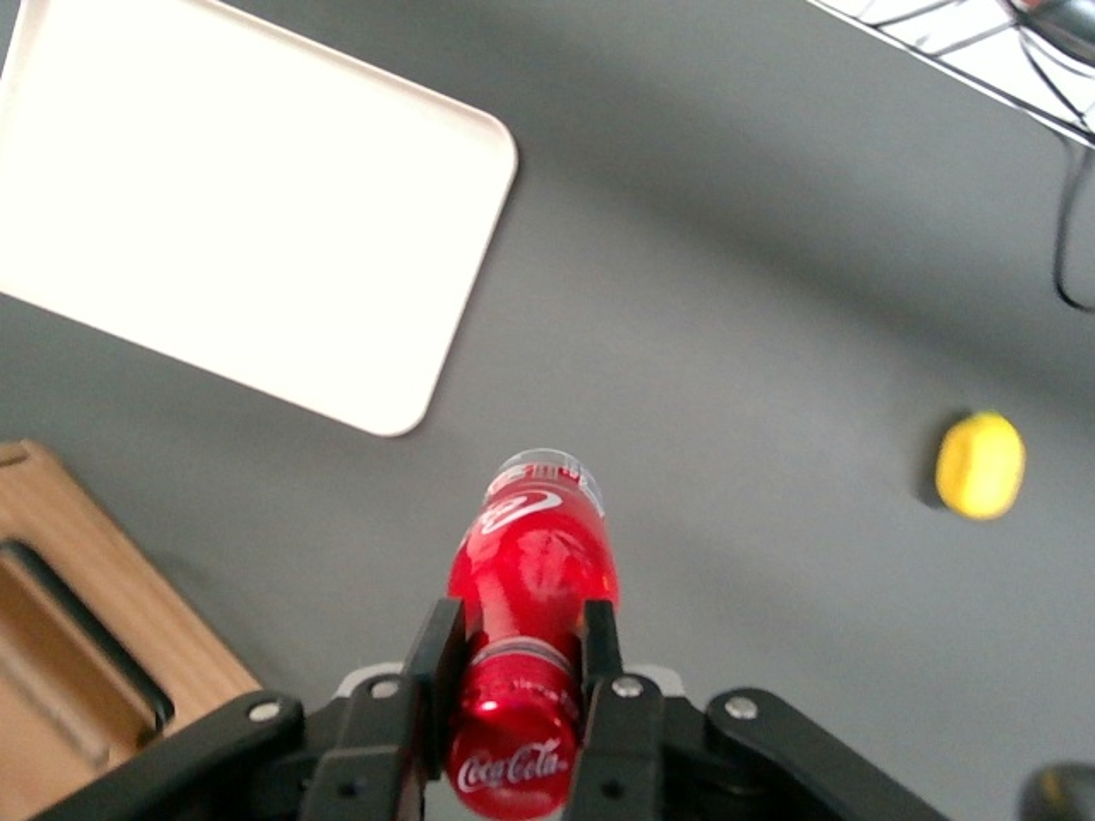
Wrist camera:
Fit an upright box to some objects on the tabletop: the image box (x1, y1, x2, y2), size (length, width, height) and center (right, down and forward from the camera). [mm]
- yellow block: [936, 412, 1025, 520]; [86, 56, 38]; [357, 44, 539] mm

